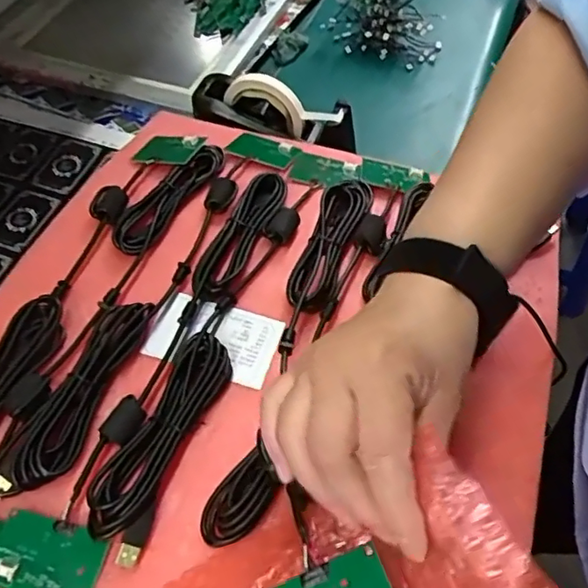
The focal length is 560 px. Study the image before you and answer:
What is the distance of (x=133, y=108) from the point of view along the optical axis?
747 mm

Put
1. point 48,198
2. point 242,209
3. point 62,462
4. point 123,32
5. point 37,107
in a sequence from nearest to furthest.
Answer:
1. point 62,462
2. point 242,209
3. point 48,198
4. point 37,107
5. point 123,32

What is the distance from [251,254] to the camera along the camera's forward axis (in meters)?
0.476

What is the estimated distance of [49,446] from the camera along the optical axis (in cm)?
37.8

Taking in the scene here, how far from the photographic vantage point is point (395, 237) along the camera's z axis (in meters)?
0.477

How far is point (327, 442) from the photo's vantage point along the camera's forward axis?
0.232m

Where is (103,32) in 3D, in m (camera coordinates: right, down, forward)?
(-0.289, -0.398, 0.847)

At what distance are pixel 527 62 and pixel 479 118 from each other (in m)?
0.040

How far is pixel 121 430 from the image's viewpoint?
38.6 cm

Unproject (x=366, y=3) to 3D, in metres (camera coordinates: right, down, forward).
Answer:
(0.106, -0.425, 0.815)

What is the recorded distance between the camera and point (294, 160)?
0.552 meters

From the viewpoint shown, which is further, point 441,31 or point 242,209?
point 441,31

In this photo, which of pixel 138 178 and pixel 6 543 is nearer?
pixel 6 543

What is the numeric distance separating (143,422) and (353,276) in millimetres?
201

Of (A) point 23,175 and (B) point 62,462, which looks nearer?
(B) point 62,462

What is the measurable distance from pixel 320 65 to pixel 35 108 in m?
0.412

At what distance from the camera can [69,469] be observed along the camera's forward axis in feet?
1.225

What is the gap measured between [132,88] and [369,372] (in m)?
0.642

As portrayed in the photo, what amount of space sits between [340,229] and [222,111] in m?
0.253

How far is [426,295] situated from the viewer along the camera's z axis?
277 millimetres

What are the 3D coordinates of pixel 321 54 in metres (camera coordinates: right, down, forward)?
(0.042, -0.362, 0.842)

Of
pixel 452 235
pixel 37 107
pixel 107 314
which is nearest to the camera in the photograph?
pixel 452 235

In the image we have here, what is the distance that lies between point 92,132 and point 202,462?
50.4 centimetres
